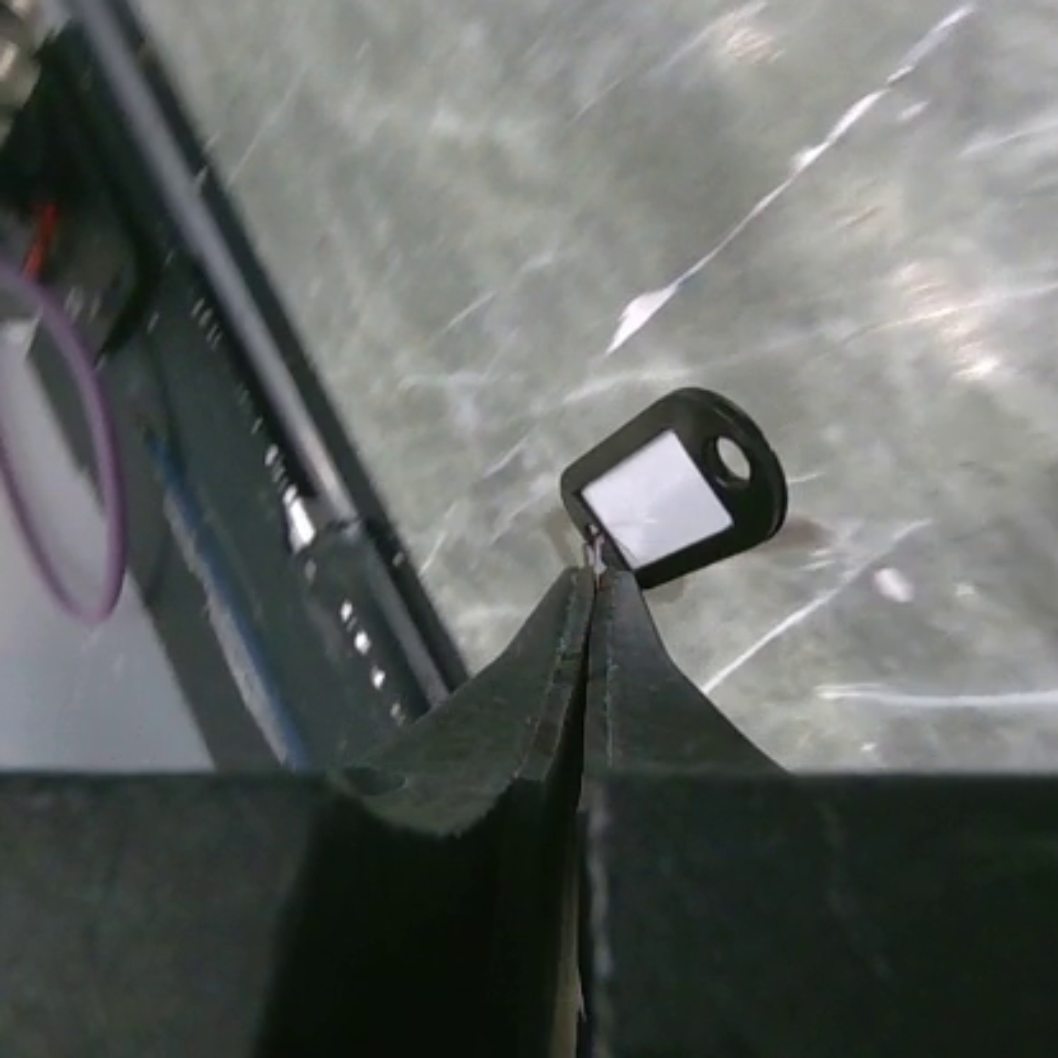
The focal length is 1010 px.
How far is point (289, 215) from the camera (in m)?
0.324
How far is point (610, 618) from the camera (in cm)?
11.9
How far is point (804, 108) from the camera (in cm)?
21.1
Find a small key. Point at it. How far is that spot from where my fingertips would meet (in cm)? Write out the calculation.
Where the fingertips would meet: pixel (595, 591), depth: about 14.9 cm
Small key: pixel (669, 495), depth: about 13.9 cm
Forward = object depth - fingertip depth = 13.9 - 14.9 = -1.0 cm
Right of the fingertips: about 1.1 cm
Down from the fingertips: about -1.4 cm
Total distance = sqrt(forward^2 + right^2 + down^2) = sqrt((-1.0)^2 + 1.1^2 + (-1.4)^2) = 2.0 cm
